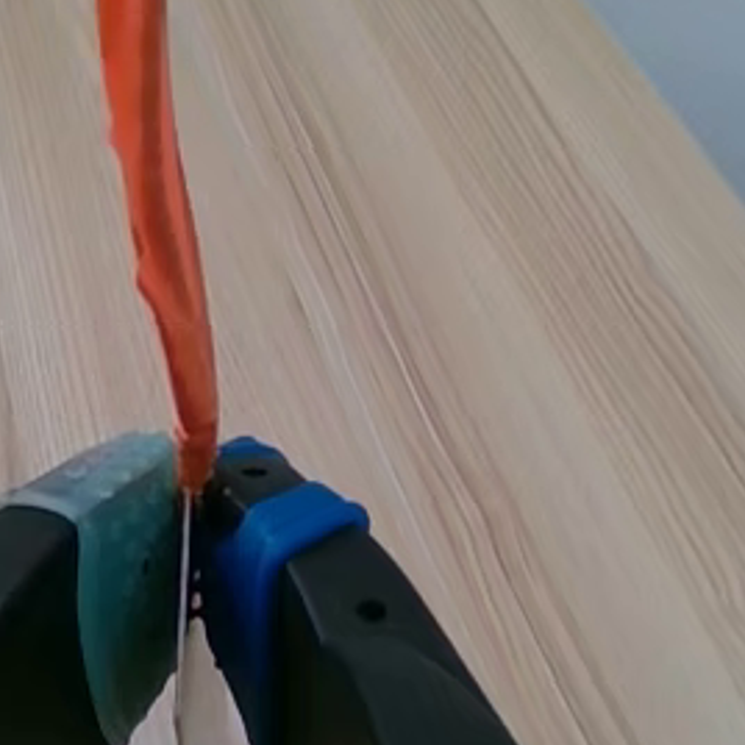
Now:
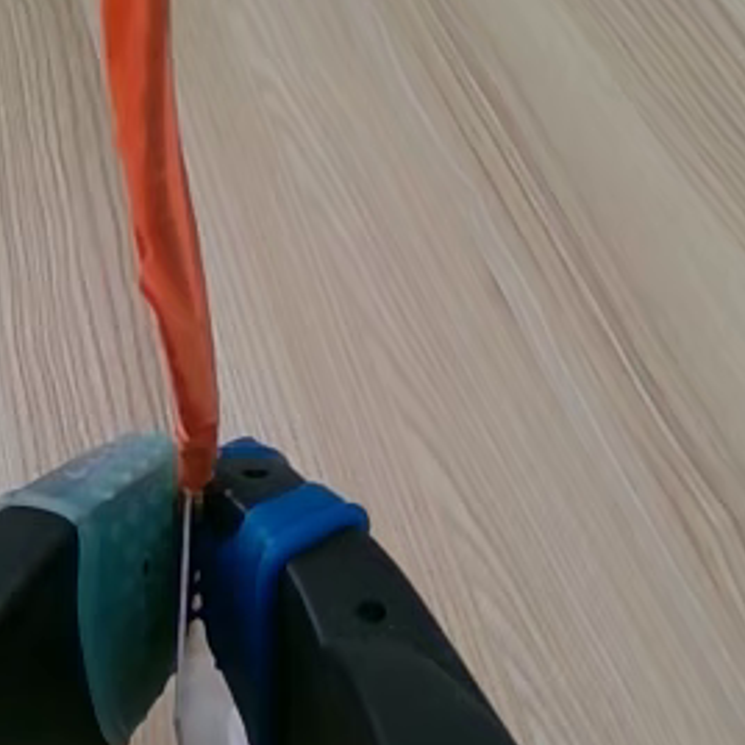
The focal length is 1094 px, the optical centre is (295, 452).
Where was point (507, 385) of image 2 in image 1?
[295, 385]
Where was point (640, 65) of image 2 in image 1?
[446, 115]
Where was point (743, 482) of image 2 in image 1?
[497, 486]
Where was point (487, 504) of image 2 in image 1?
hidden
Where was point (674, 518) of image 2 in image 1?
[433, 513]
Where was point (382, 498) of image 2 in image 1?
hidden
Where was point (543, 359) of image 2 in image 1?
[331, 366]
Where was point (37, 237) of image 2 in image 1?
out of view
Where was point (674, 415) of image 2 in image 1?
[442, 423]
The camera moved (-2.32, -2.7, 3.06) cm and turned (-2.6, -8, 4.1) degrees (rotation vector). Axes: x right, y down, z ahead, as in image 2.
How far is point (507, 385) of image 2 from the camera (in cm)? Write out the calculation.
Match in image 1: (295, 385)
Lens distortion: small
With the camera's turn undone = (295, 385) rotated by (2.6, 8, -4.1) degrees = (442, 329)
Shift in x = 442 − 507 = -65 px
Pixels from centre = 442 − 295 = 147 px
Depth = (focal length × move right − pixels from centre × move ahead) / shift = (1094 × (-2.32) − 147 × 3.06) / (-65) = (-2538.08 − 449.82) / (-65) = -2987.9 / (-65) = 46.0 cm
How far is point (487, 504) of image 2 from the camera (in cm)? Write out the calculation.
Match in image 1: hidden, so can't triangulate
Depth by eye ≈ 42.9 cm
